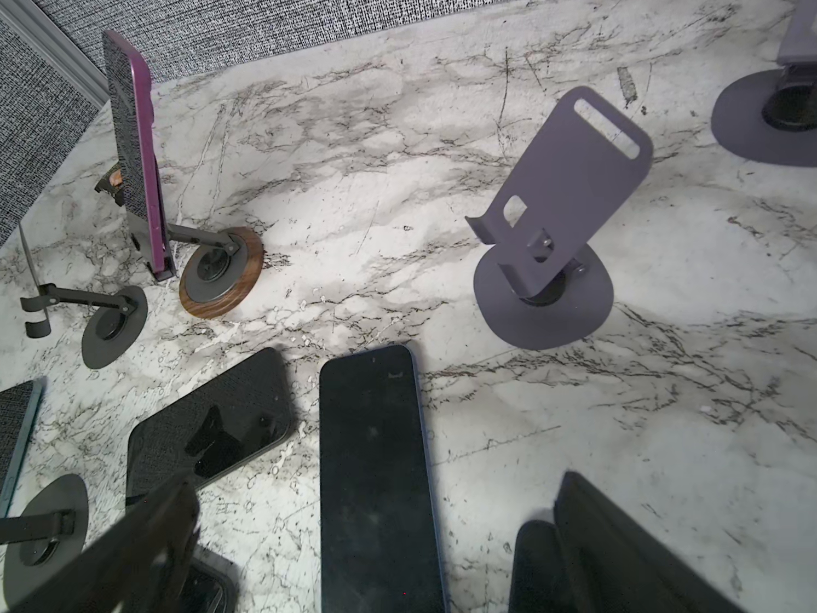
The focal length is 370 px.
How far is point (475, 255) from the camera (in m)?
0.285
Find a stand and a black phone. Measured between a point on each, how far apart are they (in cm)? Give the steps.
Stand: pixel (541, 278), depth ≈ 19.1 cm
Black phone: pixel (380, 556), depth ≈ 20.7 cm
Gap in the image plane ≈ 16.8 cm
Depth gap = 20.7 − 19.1 = 1.6 cm
Total distance = √(gap in the image plane² + depth gap²) = √(16.8² + 1.6²) = 16.9 cm
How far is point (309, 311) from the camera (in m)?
0.315
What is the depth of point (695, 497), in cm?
18.0
